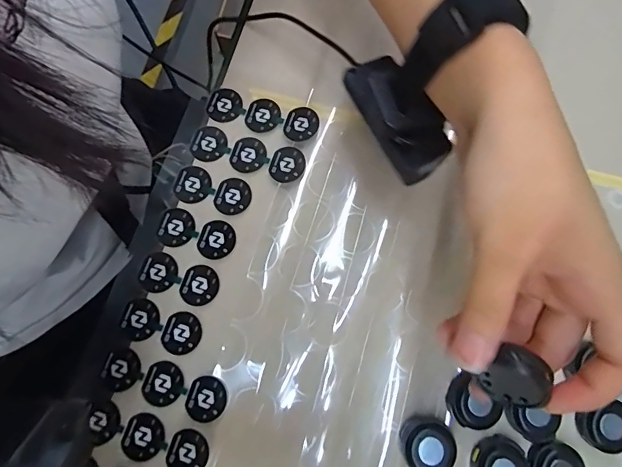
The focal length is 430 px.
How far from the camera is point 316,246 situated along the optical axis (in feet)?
0.893

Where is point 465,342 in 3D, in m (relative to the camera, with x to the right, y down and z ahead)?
(0.059, 0.042, 0.163)

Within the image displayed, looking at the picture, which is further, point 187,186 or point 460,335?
point 187,186

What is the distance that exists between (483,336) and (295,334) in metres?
0.125

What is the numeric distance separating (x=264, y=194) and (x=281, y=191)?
1.1 cm

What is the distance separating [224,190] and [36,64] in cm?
13.5

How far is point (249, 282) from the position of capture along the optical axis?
10.46 inches

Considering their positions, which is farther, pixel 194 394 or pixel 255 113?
pixel 255 113

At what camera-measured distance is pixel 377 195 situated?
0.279 m

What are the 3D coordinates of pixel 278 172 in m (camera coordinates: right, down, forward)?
(-0.020, -0.039, 0.277)

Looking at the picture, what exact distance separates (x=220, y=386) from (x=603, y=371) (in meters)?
0.190

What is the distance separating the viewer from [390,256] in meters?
0.276

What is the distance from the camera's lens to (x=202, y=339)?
0.263m

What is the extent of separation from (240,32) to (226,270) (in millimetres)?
169

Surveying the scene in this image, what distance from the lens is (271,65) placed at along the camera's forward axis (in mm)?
302

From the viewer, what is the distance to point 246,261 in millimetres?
268

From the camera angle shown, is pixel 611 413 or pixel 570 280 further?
pixel 611 413

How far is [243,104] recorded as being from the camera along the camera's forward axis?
292 millimetres

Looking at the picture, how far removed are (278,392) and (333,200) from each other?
119mm

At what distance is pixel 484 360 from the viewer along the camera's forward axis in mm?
161

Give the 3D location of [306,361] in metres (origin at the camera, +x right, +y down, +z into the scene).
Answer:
(-0.002, 0.075, 0.259)
